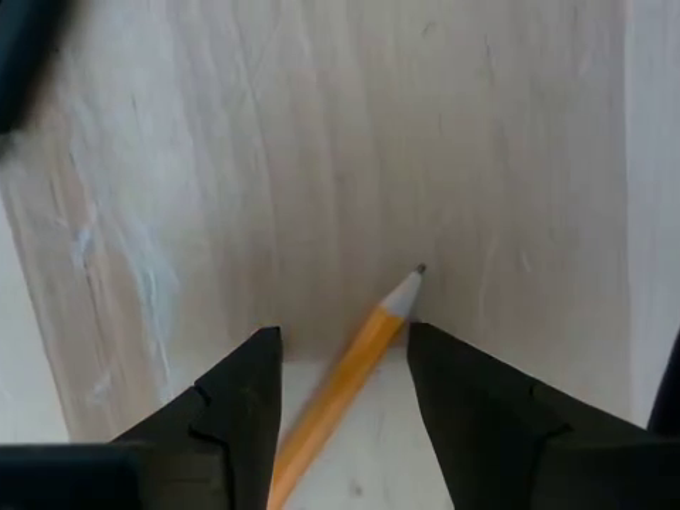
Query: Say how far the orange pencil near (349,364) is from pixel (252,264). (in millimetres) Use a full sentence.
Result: A string stretched from the orange pencil near (349,364) to pixel (252,264) would measure 31 millimetres.
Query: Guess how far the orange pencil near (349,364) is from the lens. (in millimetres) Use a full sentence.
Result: From where the picture was taken, the orange pencil near (349,364) is about 102 millimetres away.
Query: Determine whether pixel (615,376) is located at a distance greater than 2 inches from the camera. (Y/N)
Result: Y
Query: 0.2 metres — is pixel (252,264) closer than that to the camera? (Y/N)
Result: Y
